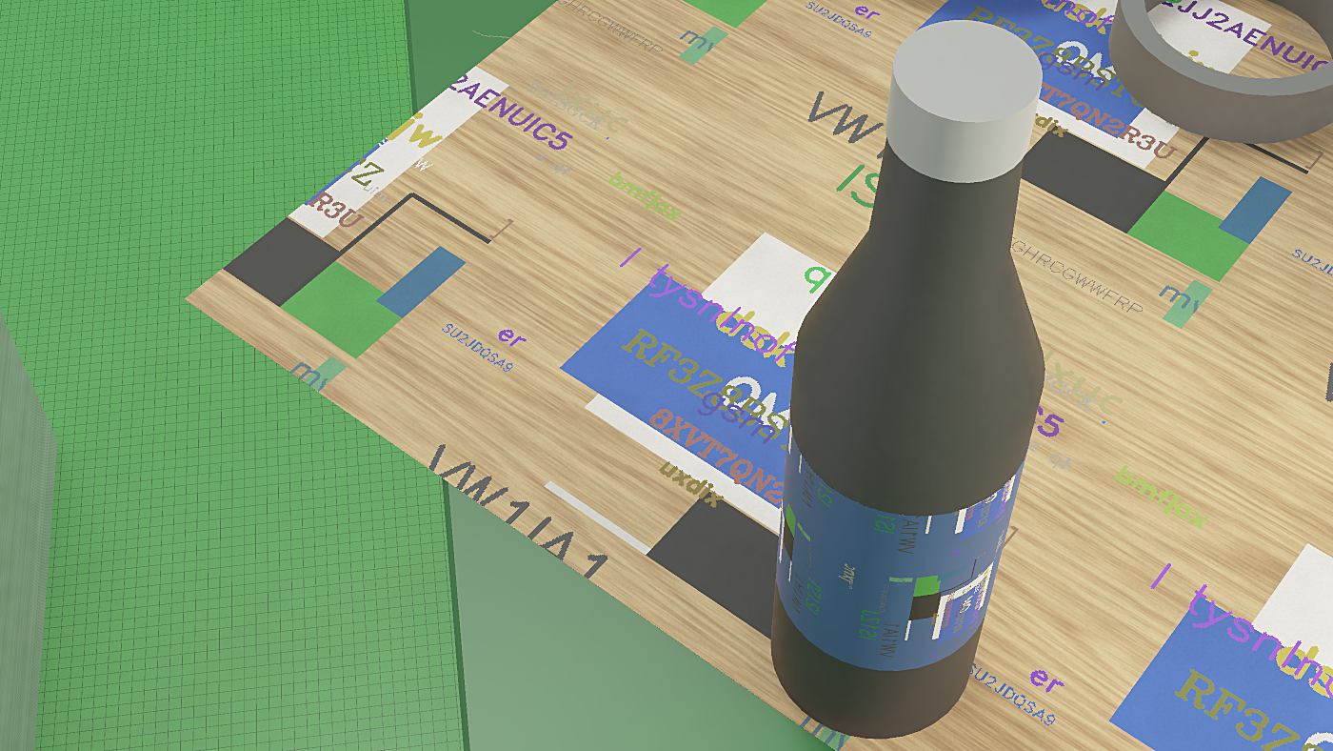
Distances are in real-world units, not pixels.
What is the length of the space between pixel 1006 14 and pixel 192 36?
1.047 meters

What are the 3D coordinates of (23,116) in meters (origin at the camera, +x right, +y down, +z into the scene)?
(-0.533, -0.214, 1.557)

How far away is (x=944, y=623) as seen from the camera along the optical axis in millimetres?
495

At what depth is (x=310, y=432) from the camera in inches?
53.39

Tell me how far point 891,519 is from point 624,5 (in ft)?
1.128

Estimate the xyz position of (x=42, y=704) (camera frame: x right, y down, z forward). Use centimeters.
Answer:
(-40.6, 21.4, 122.1)

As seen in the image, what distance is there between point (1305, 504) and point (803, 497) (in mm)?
205

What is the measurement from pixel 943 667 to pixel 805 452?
9.5cm

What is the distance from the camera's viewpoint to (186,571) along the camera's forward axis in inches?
50.53

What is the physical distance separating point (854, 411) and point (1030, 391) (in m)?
0.042

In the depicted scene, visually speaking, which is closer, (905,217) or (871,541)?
(905,217)

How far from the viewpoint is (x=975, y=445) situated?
0.433m

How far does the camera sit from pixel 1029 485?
1.955 feet

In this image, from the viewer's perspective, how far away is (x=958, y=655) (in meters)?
0.518

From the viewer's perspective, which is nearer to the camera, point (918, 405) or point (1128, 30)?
point (918, 405)

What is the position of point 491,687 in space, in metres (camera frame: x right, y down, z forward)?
(-0.051, 0.092, 0.552)

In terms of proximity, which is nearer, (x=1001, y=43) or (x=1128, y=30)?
(x=1001, y=43)

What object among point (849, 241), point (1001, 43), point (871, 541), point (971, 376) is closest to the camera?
point (1001, 43)

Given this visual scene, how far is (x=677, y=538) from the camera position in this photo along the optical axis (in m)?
0.584

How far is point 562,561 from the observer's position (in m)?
0.579

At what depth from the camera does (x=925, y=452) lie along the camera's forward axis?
1.416 feet

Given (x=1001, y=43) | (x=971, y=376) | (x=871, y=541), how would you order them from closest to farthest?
(x=1001, y=43)
(x=971, y=376)
(x=871, y=541)
